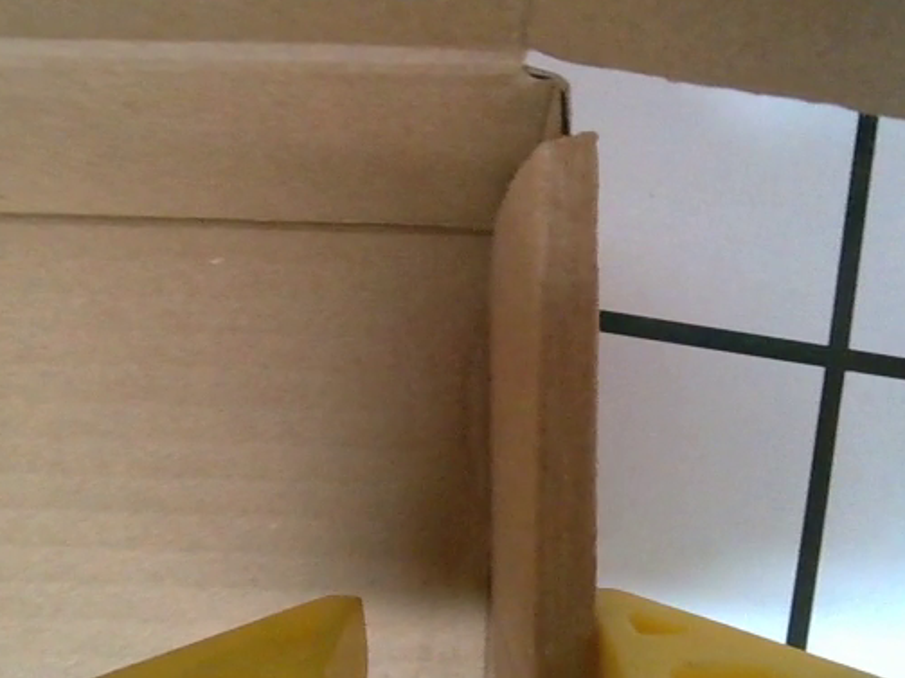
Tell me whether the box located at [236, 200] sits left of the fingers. Yes.
